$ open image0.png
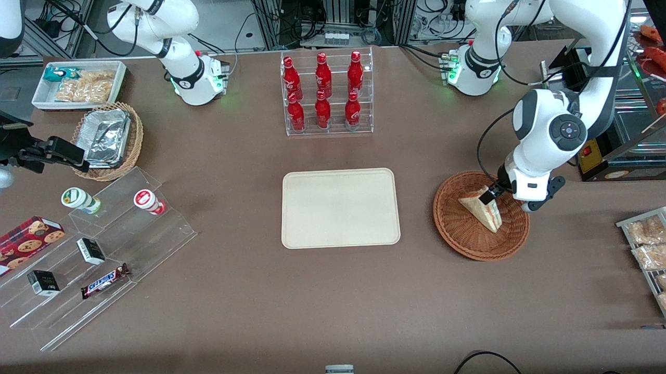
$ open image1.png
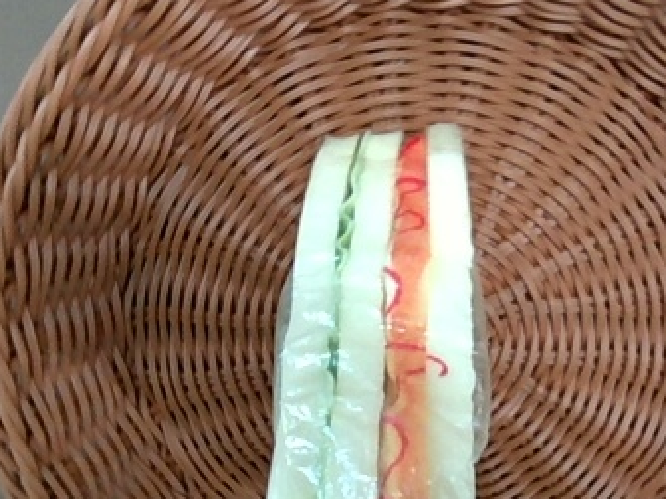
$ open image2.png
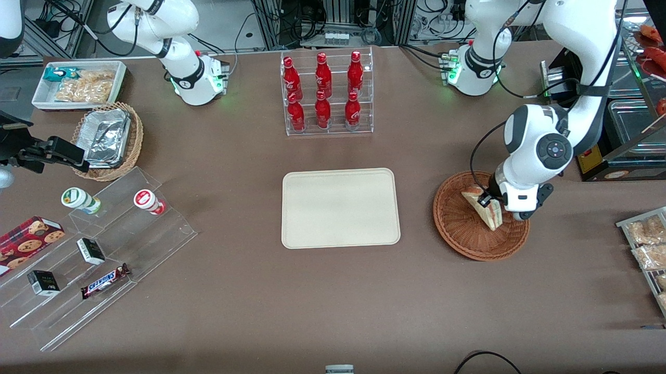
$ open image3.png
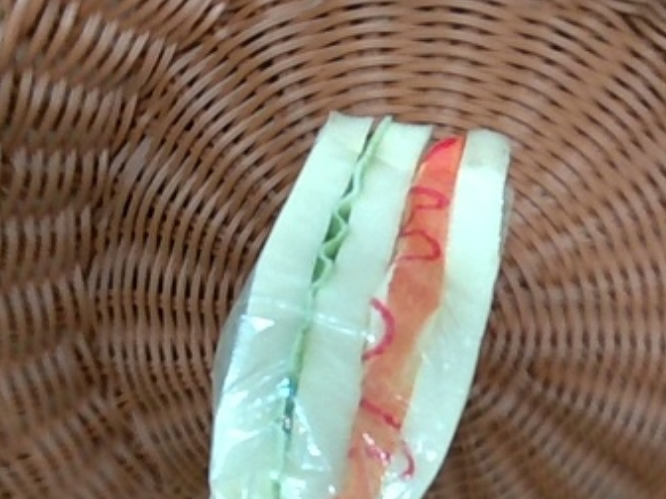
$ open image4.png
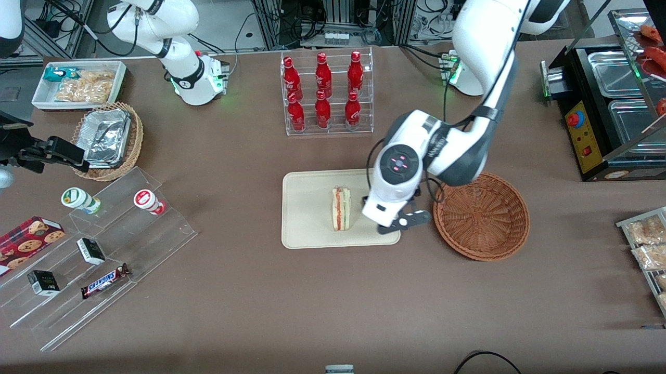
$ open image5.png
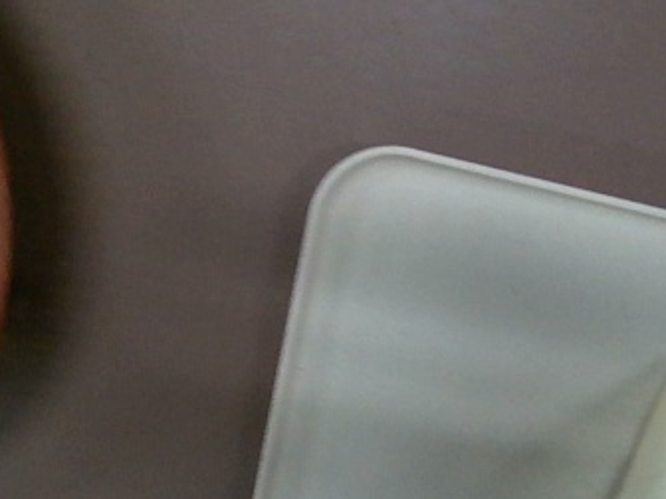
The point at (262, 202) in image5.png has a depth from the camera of 33 cm.
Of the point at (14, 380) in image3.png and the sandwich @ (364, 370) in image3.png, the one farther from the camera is the point at (14, 380) in image3.png.
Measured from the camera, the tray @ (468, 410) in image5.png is 33 cm away.
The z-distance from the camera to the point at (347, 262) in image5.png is 32 cm.
